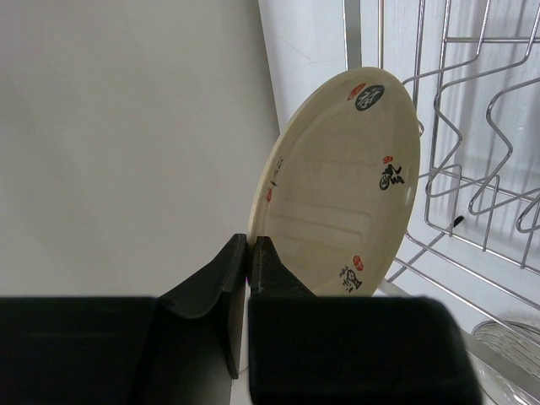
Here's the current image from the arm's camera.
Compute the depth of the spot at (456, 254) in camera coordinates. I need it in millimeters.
348 millimeters

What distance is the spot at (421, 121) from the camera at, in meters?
0.316 meters

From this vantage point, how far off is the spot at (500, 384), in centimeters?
37.2 centimeters

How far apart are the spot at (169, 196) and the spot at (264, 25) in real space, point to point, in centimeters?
28.1 centimeters

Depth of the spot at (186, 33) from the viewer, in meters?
0.428 meters

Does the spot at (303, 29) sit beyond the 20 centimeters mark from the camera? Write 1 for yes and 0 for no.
1

